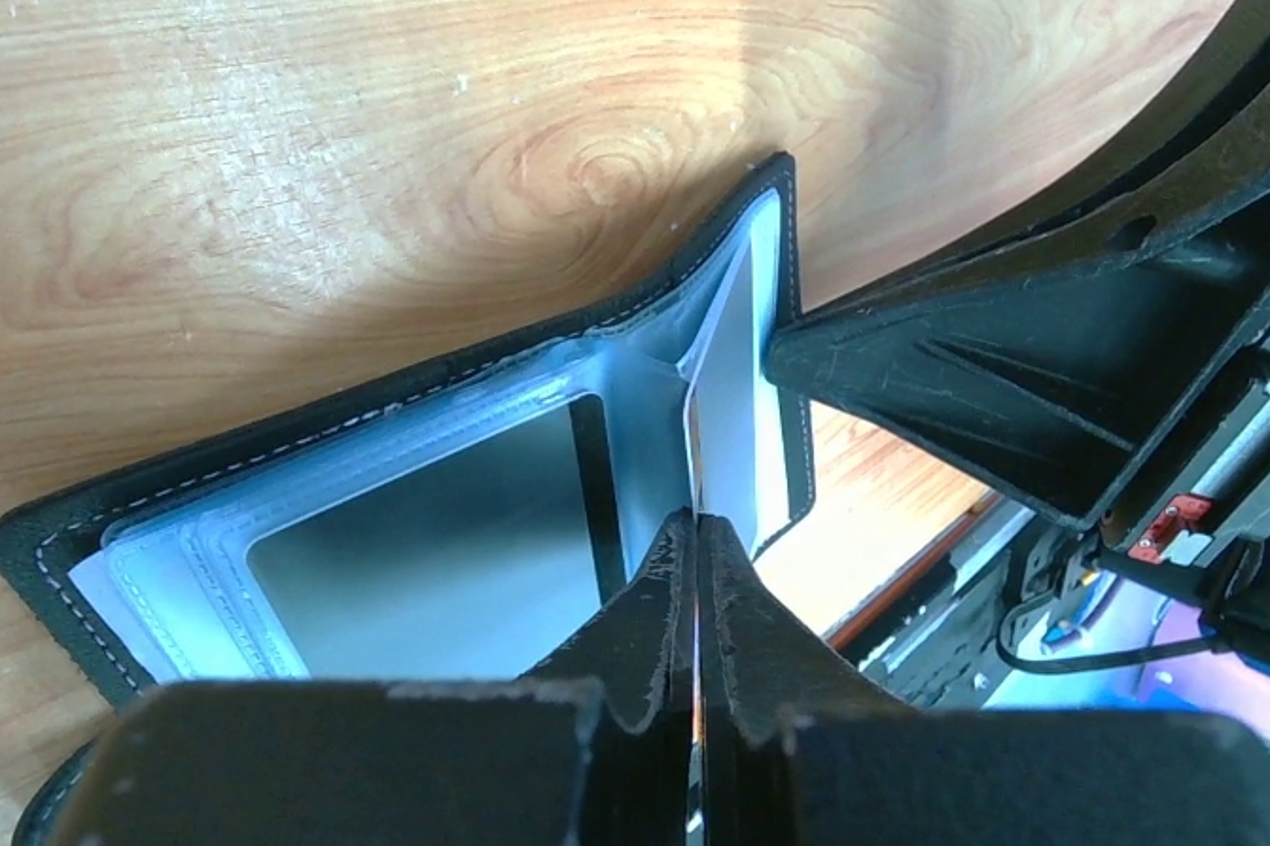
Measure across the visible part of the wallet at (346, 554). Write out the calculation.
Real size: about 13.2 cm
Edges: (87, 675), (759, 364)
Size in pixels = sqrt((759 - 87)^2 + (675 - 364)^2) = 740 px
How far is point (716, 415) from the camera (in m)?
0.166
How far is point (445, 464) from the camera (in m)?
0.135
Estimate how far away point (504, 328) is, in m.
0.146
